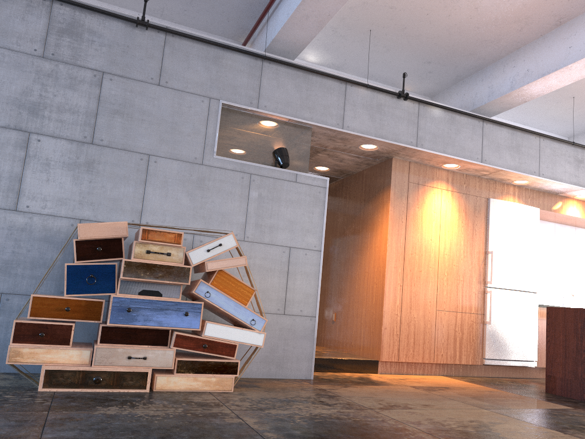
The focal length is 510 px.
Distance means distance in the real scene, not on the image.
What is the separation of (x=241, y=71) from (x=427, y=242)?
10.4 feet

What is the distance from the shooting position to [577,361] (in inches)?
212

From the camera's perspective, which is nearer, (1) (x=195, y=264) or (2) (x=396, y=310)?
(1) (x=195, y=264)

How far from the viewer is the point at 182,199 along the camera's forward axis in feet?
16.0

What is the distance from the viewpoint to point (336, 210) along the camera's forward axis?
308 inches

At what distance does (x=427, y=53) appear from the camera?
20.7 ft

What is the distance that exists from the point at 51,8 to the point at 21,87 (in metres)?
0.80

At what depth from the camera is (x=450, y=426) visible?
3494 millimetres

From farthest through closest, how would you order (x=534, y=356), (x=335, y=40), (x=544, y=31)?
(x=534, y=356) → (x=335, y=40) → (x=544, y=31)

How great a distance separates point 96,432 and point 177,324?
143 cm

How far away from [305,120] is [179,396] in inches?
123

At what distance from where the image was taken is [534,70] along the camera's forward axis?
5766 mm

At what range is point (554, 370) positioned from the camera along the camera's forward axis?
18.5ft

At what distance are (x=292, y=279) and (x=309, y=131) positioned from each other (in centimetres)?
166

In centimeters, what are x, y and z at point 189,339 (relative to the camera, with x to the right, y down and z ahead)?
(-99, 87, 404)

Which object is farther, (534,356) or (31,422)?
(534,356)

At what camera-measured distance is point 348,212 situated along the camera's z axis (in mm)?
7423

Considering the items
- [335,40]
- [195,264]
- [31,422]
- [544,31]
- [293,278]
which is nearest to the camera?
[31,422]

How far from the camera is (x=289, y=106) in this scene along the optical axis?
17.9 feet

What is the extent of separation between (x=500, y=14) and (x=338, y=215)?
139 inches

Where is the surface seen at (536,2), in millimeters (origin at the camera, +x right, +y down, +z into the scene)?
(2250, -2317, 5130)

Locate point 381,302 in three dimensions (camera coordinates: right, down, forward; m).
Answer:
(0.84, 0.89, 6.28)

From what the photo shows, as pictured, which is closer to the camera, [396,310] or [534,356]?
[396,310]
